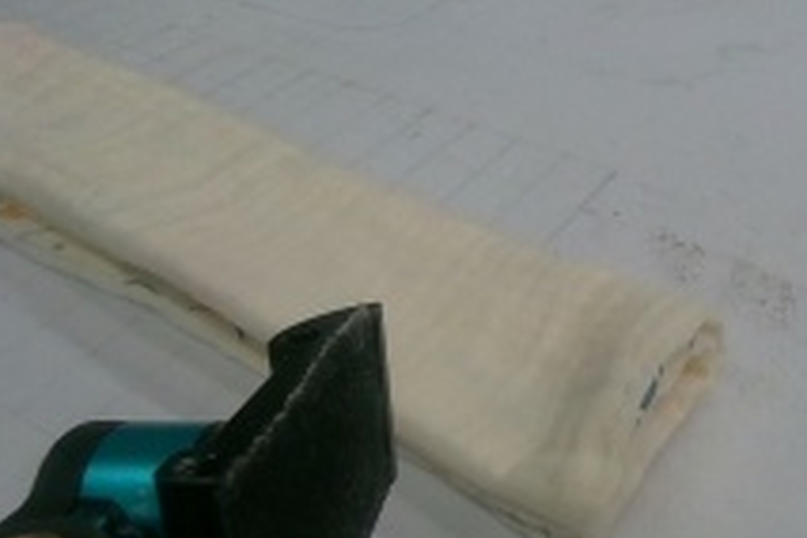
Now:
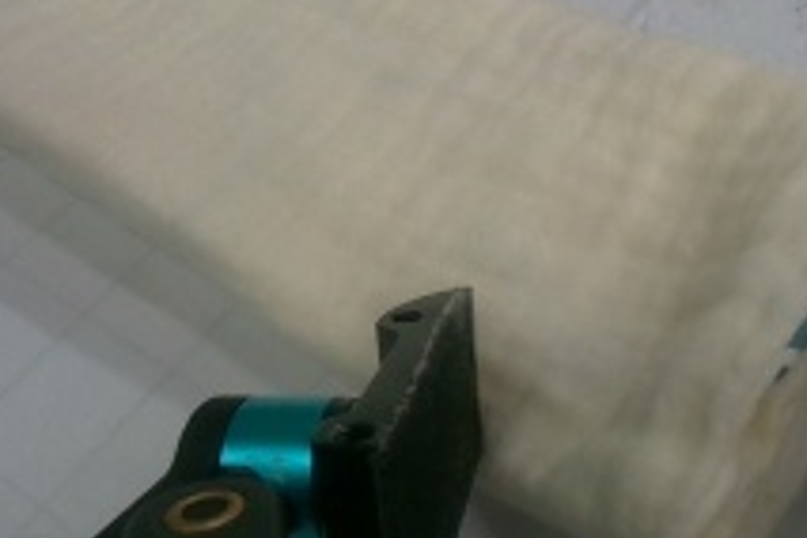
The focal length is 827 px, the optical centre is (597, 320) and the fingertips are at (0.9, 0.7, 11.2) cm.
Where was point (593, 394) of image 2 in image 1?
[528, 436]
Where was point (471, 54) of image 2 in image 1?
[456, 262]
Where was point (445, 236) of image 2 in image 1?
[439, 358]
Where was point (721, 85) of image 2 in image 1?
[600, 282]
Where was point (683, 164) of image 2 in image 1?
[574, 322]
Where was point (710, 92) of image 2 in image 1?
[593, 285]
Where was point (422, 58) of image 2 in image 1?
[427, 263]
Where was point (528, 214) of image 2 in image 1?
[487, 347]
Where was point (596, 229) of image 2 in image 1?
[524, 355]
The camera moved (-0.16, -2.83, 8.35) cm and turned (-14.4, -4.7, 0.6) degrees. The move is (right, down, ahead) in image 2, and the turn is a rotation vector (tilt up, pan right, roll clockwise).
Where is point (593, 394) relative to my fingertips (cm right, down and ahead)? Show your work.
Match in image 1: (528, 436)
Lens distortion: small
Without the rotation = (528, 436) rotated by (14.4, 4.7, -0.6) degrees = (597, 227)
Shift in y = 227 - 394 = -167 px
Pixels from centre = 227 - 320 = -93 px
Depth = (focal length * move down - pixels from centre * move ahead) / shift = (827 * (-2.83) - (-93) * 8.35) / (-167) = (-2340.41 - (-776.55)) / (-167) = -1563.86 / (-167) = 9.4 cm
Right of the camera = (x - centre x) * depth / focal length = (593 - 597) * 9.4 / 827 = 0.0 cm
Down from the camera = (y - centre y) * depth / focal length = (394 - 320) * 9.4 / 827 = 0.8 cm
From the fingertips = (right, down, depth) - fingertips = (0.0, 0.8, 9.4) - (0.9, 0.7, 11.2) = (-0.9, 0.1, -1.8) cm
Would closing now pinch that exact spot? yes
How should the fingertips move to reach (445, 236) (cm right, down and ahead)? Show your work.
Match in image 1: (439, 358)
Lens distortion: small
Without the rotation = (439, 358) rotated by (14.4, 4.7, -0.6) degrees = (506, 150)
Shift in y = 150 - 236 = -86 px
Pixels from centre = 150 - 320 = -170 px
Depth = (focal length * move down - pixels from centre * move ahead) / shift = (827 * (-2.83) - (-170) * 8.35) / (-86) = (-2340.41 - (-1419.5)) / (-86) = -920.91 / (-86) = 10.7 cm
Right of the camera = (x - centre x) * depth / focal length = (445 - 597) * 10.7 / 827 = -2.0 cm
Down from the camera = (y - centre y) * depth / focal length = (236 - 320) * 10.7 / 827 = -1.1 cm
From the fingertips = (right, down, depth) - fingertips = (-2.0, -1.1, 10.7) - (0.9, 0.7, 11.2) = (-2.9, -1.8, -0.5) cm
Would closing now pinch that exact spot? no
